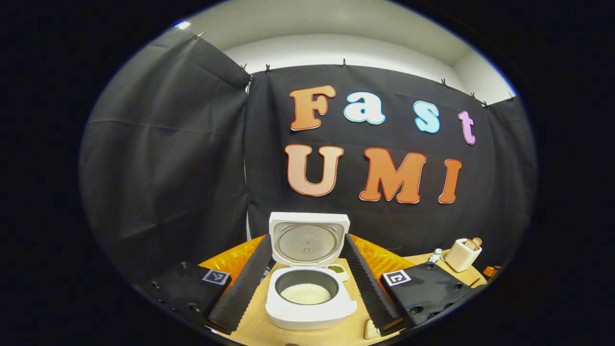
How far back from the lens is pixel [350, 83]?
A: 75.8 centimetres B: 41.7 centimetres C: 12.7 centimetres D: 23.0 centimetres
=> A
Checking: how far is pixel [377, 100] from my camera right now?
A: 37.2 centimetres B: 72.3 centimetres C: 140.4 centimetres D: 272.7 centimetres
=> B
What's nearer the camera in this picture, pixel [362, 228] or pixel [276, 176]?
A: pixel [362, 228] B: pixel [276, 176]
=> A
